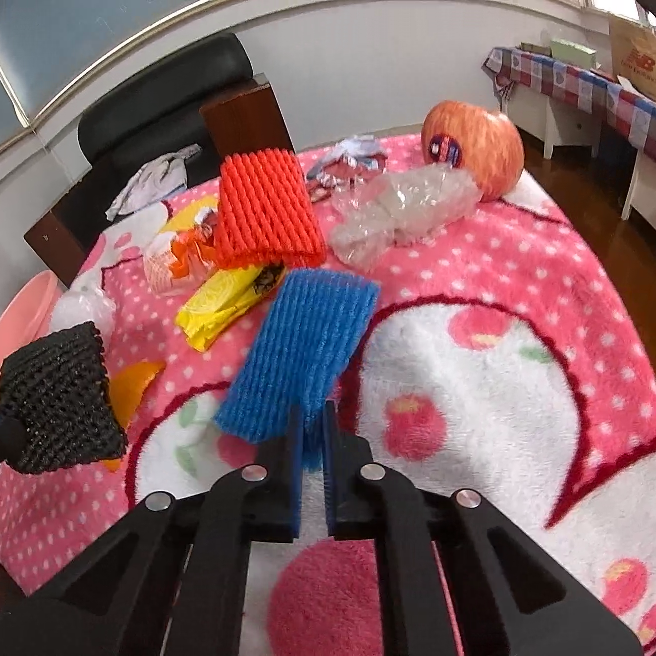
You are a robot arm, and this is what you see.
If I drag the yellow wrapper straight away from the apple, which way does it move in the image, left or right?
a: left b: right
a
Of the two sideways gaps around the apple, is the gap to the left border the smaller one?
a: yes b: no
b
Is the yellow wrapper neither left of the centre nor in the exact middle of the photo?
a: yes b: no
b
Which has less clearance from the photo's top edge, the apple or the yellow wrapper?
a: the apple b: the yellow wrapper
a
